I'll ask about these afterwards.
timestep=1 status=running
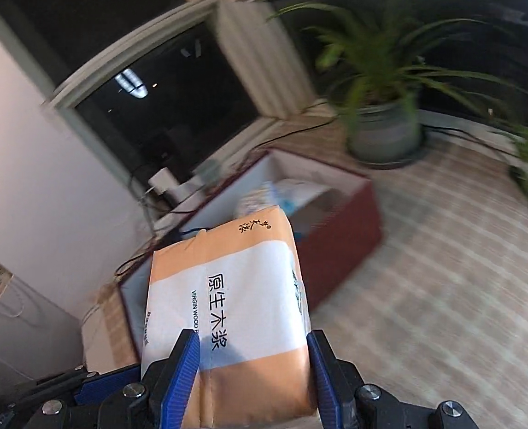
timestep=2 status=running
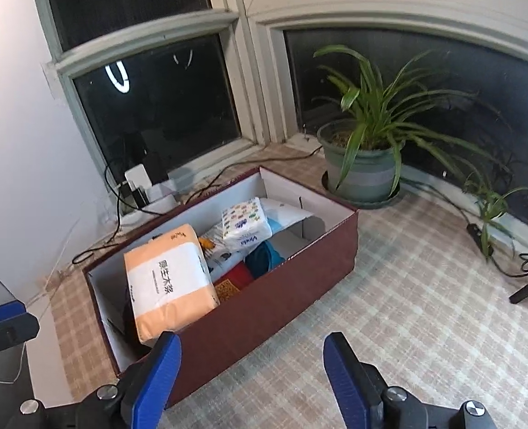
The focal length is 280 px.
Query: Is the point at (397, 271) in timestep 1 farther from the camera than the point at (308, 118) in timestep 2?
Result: No.
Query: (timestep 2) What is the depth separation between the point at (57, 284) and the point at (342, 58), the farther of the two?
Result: 8.0 cm.
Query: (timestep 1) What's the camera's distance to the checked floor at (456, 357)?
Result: 20.0 cm.
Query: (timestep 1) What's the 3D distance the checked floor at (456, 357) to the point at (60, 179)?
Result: 65.8 cm.
